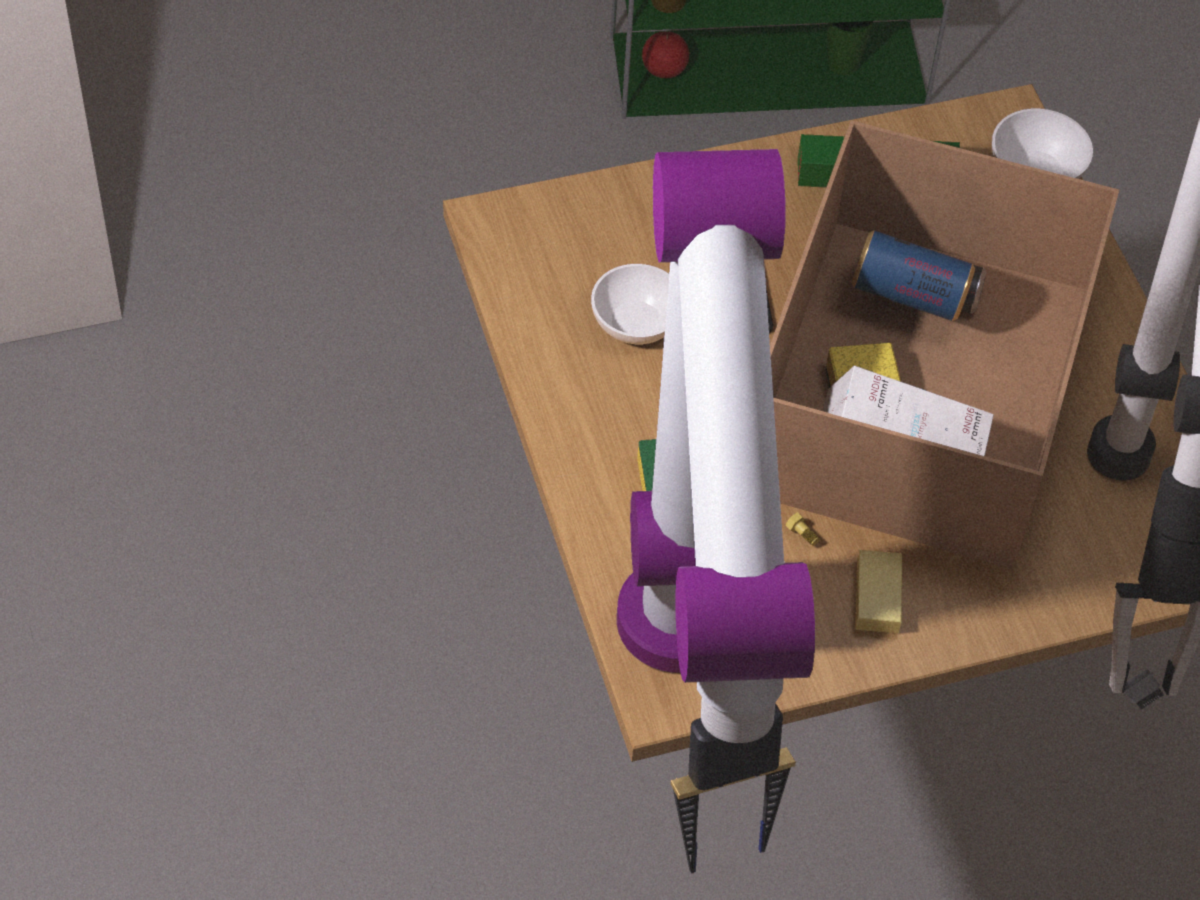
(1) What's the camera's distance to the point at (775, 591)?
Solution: About 2.04 m
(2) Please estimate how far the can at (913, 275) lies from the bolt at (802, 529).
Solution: About 0.31 m
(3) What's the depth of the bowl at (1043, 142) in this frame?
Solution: About 3.04 m
